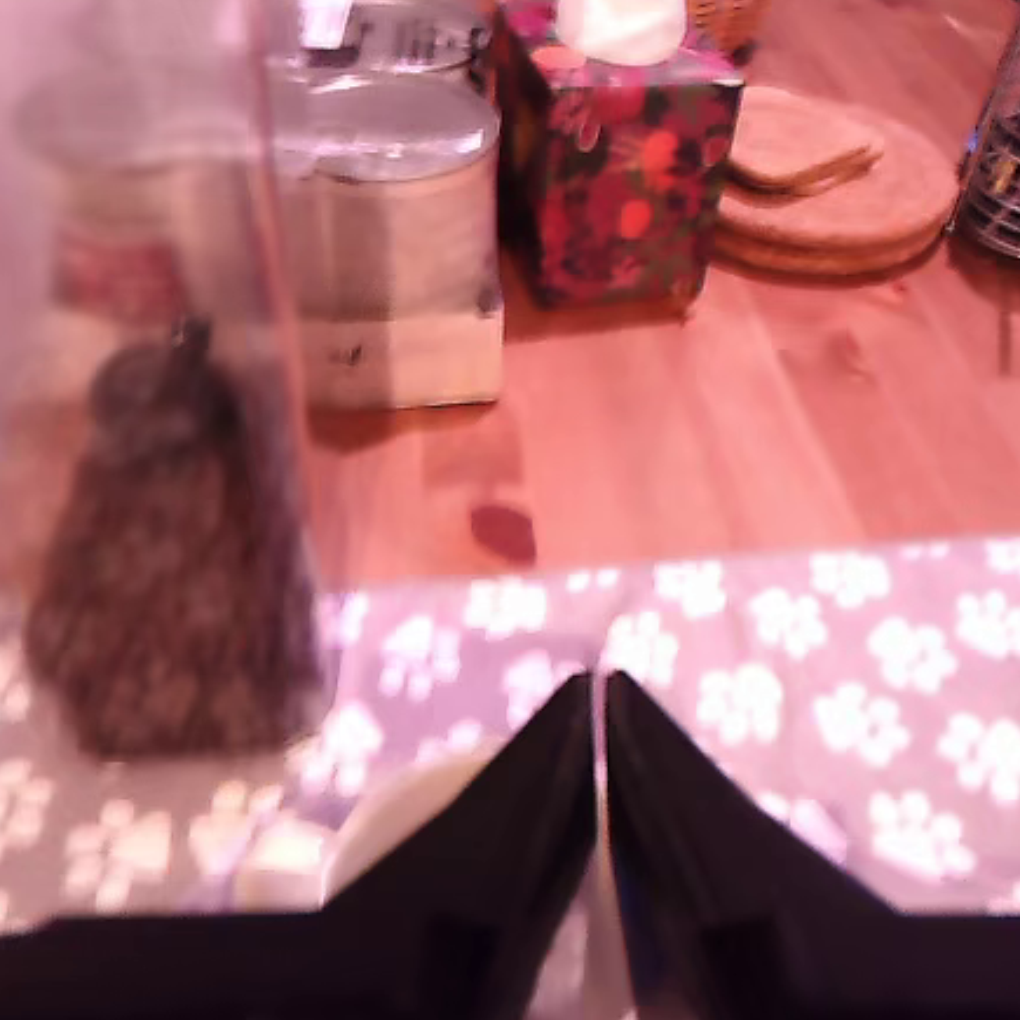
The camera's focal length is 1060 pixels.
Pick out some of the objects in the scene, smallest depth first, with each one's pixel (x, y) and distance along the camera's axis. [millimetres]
glass jar: [390, 181]; 417 mm
round cork trivet: [772, 259]; 598 mm
round cork trivet: [910, 186]; 620 mm
round cork trivet: [781, 139]; 622 mm

